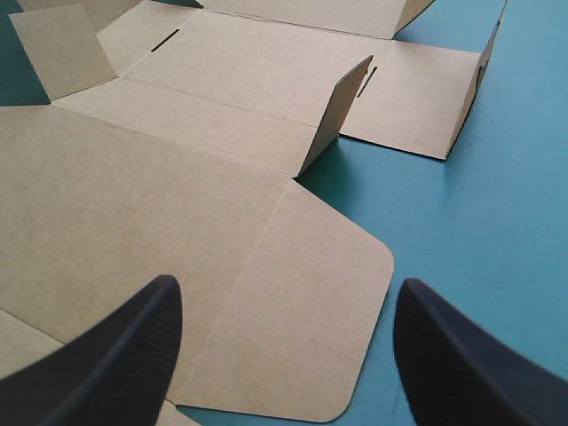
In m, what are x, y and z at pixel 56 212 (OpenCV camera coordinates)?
(-0.202, 0.018, 0.394)

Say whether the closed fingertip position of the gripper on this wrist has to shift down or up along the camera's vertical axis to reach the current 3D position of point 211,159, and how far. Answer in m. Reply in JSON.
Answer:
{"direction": "up", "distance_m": 0.064}

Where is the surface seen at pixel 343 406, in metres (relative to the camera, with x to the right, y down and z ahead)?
(0.037, 0.132, 0.273)

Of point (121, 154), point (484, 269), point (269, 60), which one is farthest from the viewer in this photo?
point (269, 60)

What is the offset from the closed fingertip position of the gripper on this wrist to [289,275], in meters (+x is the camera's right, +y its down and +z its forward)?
(0.004, 0.031, 0.212)

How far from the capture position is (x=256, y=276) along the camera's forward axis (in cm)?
33.6

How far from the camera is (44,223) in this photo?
1.268 ft

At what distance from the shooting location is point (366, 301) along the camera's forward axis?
12.46 inches

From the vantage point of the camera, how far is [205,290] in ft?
1.087

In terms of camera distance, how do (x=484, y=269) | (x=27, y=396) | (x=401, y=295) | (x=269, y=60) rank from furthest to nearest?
1. (x=269, y=60)
2. (x=484, y=269)
3. (x=401, y=295)
4. (x=27, y=396)

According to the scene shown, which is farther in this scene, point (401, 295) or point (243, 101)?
point (243, 101)

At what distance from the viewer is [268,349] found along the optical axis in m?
0.299

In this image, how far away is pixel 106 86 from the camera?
51.9 centimetres

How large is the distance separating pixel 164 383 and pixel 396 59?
478 millimetres

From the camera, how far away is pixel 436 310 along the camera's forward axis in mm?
99

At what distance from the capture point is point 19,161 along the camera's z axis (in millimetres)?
443

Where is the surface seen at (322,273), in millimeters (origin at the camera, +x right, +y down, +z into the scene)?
(30, 62, 333)

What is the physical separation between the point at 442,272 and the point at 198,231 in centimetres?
19.5

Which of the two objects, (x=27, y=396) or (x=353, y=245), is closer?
(x=27, y=396)

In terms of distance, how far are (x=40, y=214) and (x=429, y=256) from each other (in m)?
0.334

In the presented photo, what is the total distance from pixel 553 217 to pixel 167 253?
0.309 m

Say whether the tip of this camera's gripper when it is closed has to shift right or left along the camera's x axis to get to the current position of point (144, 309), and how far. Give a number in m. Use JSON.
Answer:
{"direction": "left", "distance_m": 0.032}

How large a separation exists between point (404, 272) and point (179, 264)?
17.4 cm

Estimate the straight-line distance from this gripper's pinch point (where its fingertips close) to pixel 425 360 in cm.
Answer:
3.9

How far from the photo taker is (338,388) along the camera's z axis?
0.918 feet

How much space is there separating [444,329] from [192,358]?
9.60 inches

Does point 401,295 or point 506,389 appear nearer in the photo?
point 506,389
